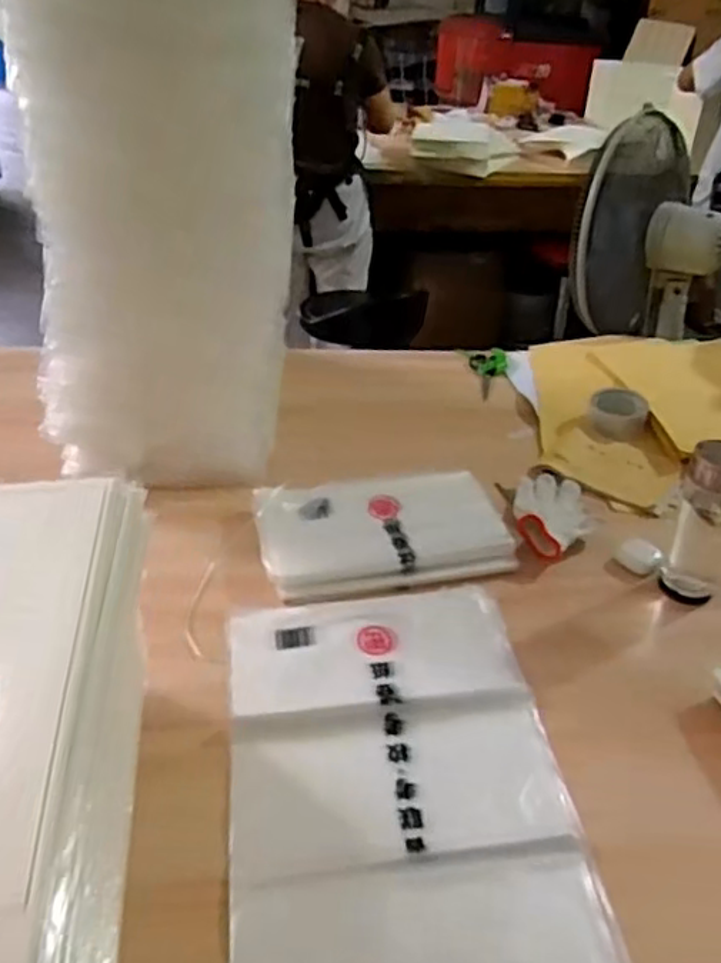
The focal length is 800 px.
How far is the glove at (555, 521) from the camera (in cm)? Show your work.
Edges: (549, 472), (549, 559)
Physical size ≈ 11.4 cm
Size in pixels = 559 − 472 = 87 px
Depth = focal length × physical size ÷ size in pixels = 800 × 11.4 ÷ 87 = 104.8 cm
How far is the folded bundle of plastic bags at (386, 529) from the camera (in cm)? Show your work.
Edges: (260, 555), (511, 532)
Physical size ≈ 31.1 cm
Size in pixels = √((511 − 260)² + (555 − 532)²) = 252 px
Depth = focal length × physical size ÷ size in pixels = 800 × 31.1 ÷ 252 = 98.7 cm
